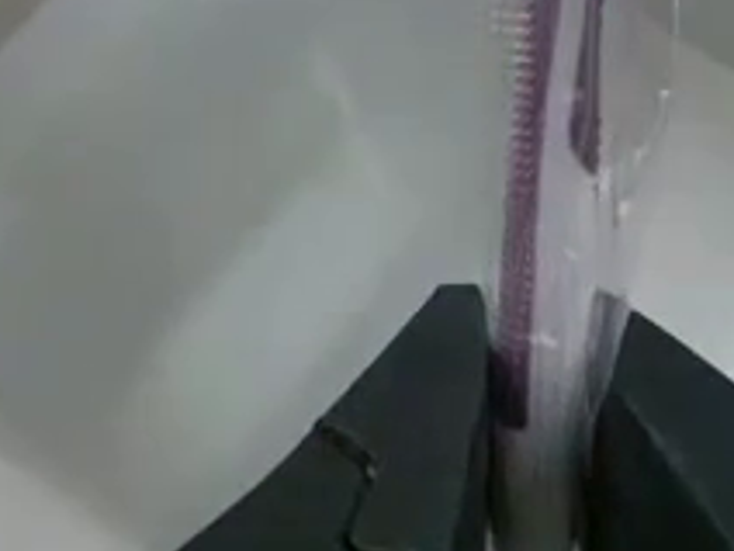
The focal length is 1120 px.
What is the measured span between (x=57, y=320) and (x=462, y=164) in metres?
0.074

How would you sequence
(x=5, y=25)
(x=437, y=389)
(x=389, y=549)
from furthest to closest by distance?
(x=5, y=25) > (x=437, y=389) > (x=389, y=549)

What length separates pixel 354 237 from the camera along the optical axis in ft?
0.642

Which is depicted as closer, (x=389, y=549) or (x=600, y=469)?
(x=389, y=549)

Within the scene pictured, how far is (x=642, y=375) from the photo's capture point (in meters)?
0.087

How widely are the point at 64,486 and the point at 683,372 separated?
0.121 metres

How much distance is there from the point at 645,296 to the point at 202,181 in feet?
0.261

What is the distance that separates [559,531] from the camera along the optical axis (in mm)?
86

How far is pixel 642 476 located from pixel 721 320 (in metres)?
0.122

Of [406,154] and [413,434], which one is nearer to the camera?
[413,434]

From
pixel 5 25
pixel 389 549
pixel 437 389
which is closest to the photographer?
pixel 389 549

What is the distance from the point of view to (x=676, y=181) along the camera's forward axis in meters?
0.199

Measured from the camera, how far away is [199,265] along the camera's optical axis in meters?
0.193

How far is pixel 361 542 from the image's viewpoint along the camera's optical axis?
63 mm

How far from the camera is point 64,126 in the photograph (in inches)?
7.83

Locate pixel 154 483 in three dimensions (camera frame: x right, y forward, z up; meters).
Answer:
(-0.033, 0.183, -0.032)

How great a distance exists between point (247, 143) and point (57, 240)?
36mm

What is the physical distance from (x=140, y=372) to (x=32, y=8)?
67 millimetres

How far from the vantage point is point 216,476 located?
183mm

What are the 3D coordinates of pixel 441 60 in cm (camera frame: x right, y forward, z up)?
(1.4, 20.4, 4.0)

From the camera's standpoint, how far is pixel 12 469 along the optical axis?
18.0cm

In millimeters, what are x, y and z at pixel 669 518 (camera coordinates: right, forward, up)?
(20, 73, -16)

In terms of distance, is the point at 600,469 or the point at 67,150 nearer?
the point at 600,469
